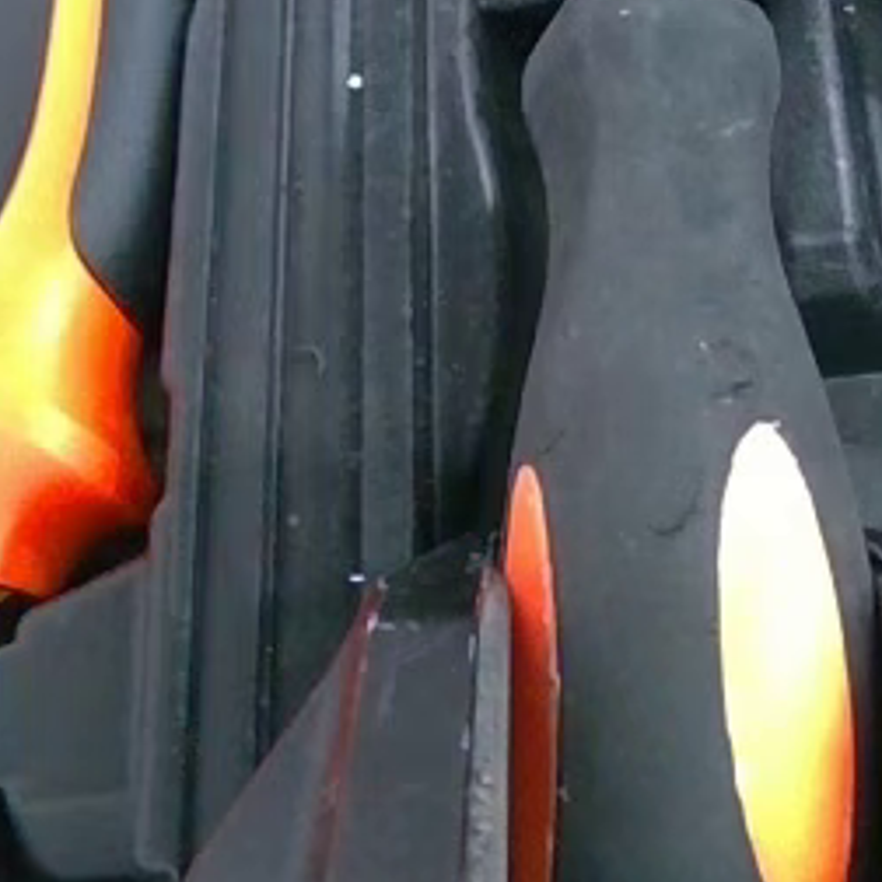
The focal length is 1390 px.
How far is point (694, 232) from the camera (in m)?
0.088
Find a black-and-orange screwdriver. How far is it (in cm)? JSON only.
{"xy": [705, 684], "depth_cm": 7.4}
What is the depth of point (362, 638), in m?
0.077
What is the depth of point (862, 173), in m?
0.117
